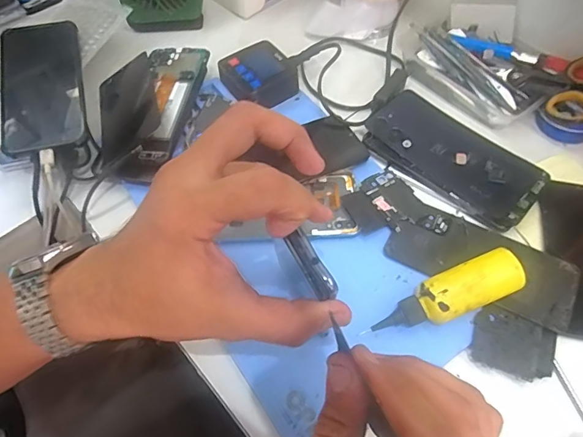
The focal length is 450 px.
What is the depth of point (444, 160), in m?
0.449
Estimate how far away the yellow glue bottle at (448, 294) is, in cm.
36.1
